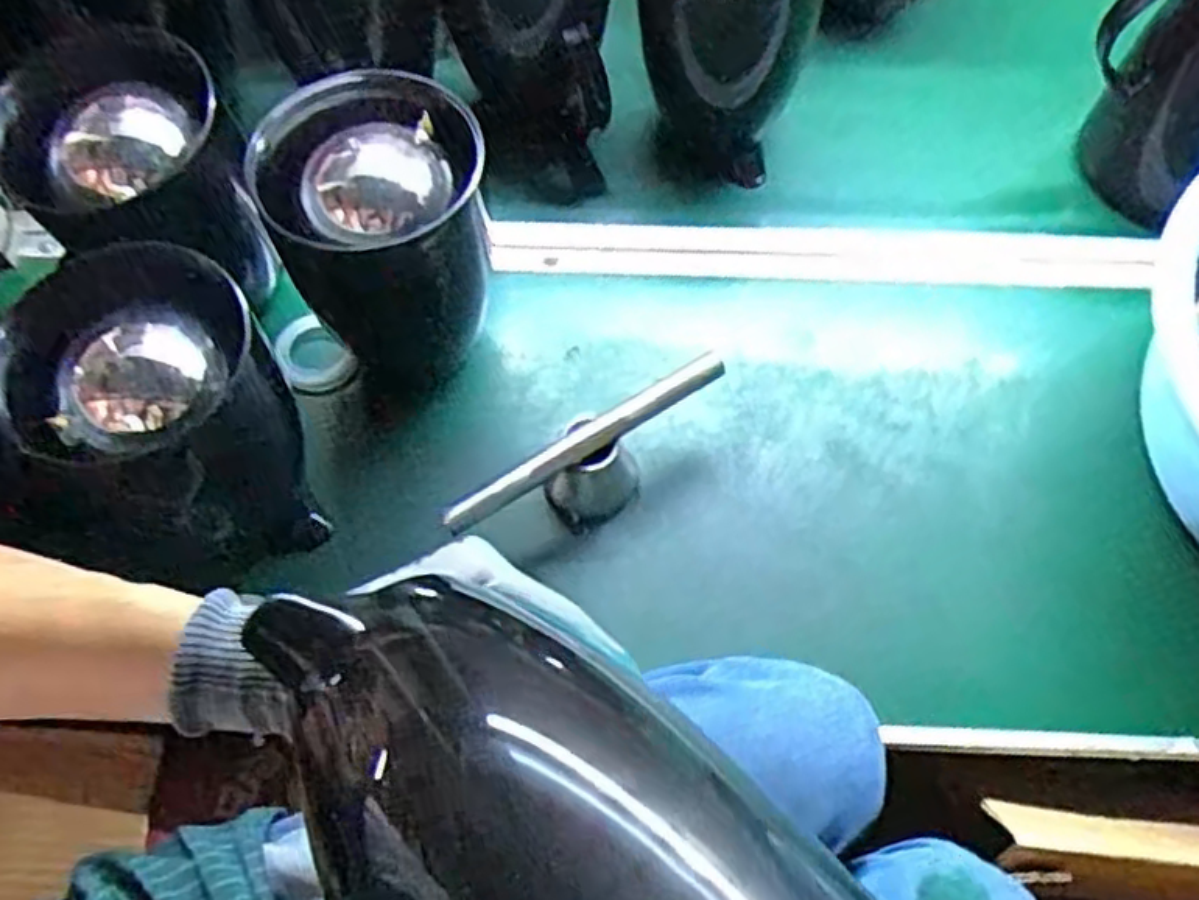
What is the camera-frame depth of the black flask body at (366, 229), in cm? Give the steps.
Edges: (380, 69), (380, 399)
Actual span parallel to the image plane ≈ 20.5 cm
Apparent span = 399 - 69 = 330 px
Focal length ≈ 990 px
Depth = focal length × actual span / apparent span = 990 × 20.5 / 330 = 61.5 cm
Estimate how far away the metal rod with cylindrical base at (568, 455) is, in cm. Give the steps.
Edges: (452, 535), (721, 360)
Actual span parallel to the image plane ≈ 19.9 cm
Apparent span = √((721 - 452)² + (535 - 360)²) = 321 px
Depth = focal length × actual span / apparent span = 990 × 19.9 / 321 = 61.4 cm
